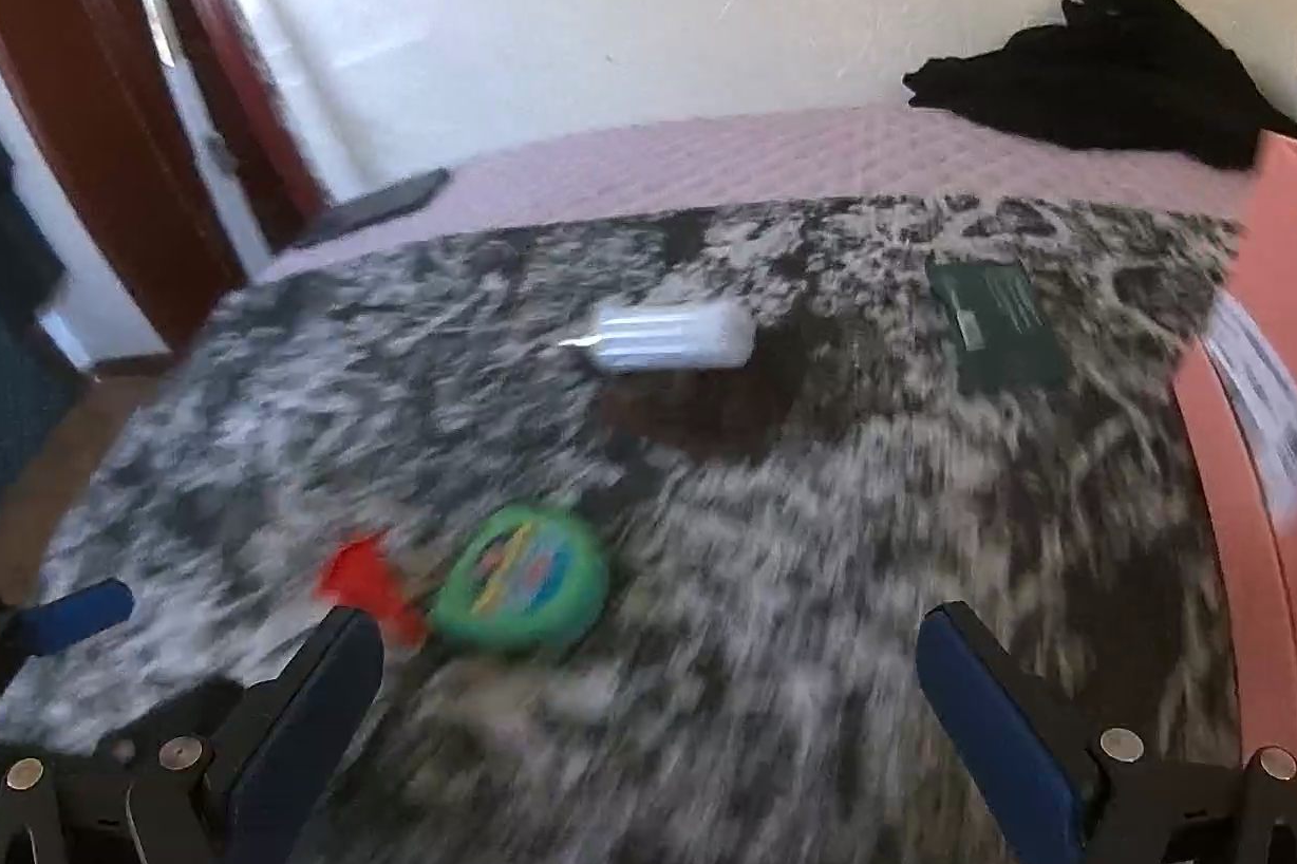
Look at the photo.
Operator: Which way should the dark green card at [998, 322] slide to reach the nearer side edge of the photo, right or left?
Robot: right
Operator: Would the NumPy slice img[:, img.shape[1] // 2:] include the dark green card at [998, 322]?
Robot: yes
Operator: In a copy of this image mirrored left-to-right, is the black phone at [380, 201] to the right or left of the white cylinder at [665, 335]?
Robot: right
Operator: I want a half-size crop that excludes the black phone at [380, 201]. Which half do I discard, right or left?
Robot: left
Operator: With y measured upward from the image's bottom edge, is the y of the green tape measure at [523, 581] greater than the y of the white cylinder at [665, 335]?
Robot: no
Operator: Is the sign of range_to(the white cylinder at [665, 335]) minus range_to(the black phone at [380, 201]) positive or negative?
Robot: negative
